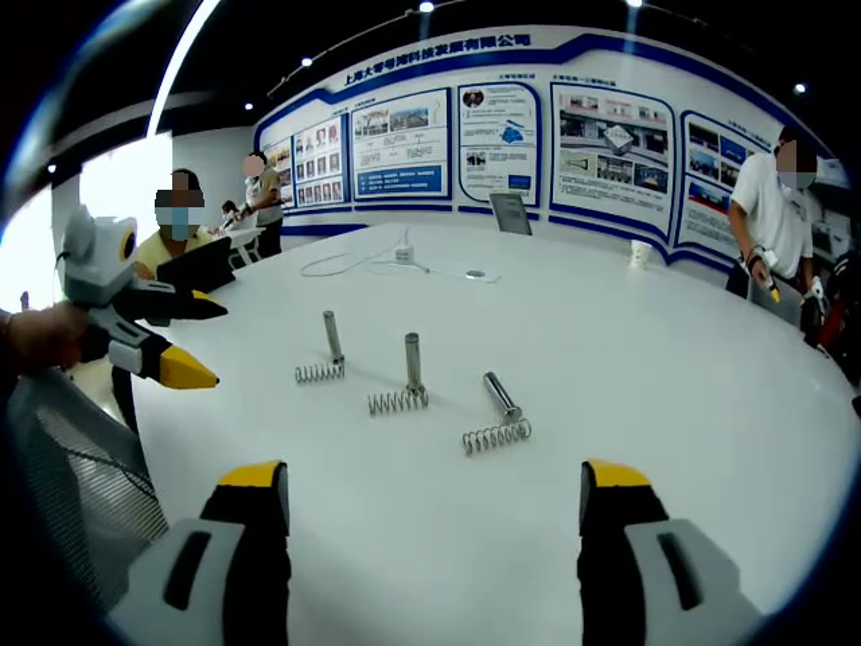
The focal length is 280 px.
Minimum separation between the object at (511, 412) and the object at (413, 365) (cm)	5.5 centimeters
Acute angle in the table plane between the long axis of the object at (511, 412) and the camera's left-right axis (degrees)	77 deg
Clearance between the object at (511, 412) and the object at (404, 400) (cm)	5.4 centimeters
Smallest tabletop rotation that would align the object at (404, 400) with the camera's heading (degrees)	79 deg
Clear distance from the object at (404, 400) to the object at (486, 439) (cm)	4.8 centimeters
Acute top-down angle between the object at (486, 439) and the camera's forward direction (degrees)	77 deg
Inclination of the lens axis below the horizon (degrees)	28 deg
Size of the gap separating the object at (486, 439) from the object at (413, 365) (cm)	6.5 centimeters
